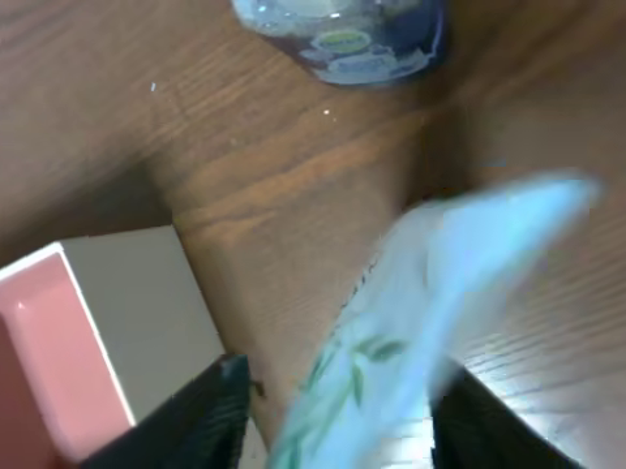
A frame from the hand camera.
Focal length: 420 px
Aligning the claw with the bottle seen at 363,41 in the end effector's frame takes 1 centimeter to the right and 7 centimeters up.
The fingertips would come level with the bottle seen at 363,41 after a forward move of 11 centimeters.
